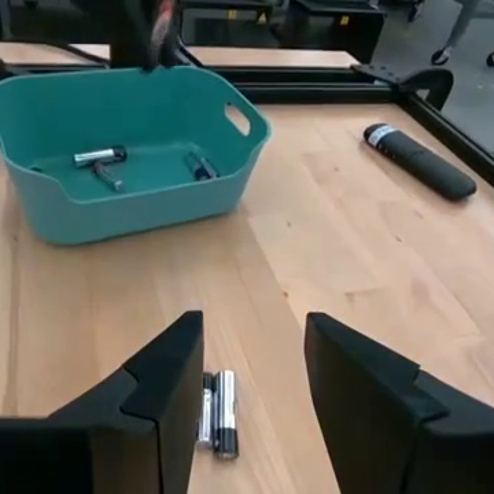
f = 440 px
Of the small battery at column 113, row 155 and the silver-and-black battery at column 227, row 379, the shallower in depth is the silver-and-black battery.
Along the camera's viewing axis, the teal bin at column 62, row 115 is 406 mm out.
The teal bin at column 62, row 115 measures 203 mm across.
